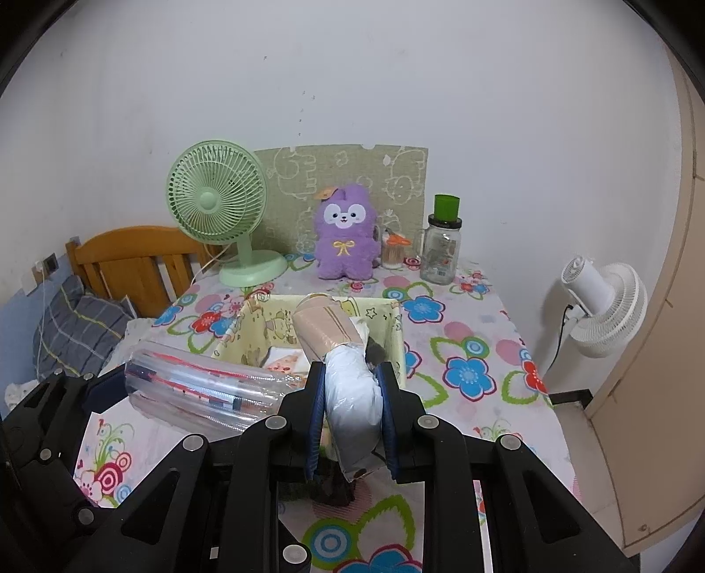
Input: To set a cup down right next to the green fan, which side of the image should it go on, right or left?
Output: Left.
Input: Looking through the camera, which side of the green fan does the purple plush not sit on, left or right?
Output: Left.
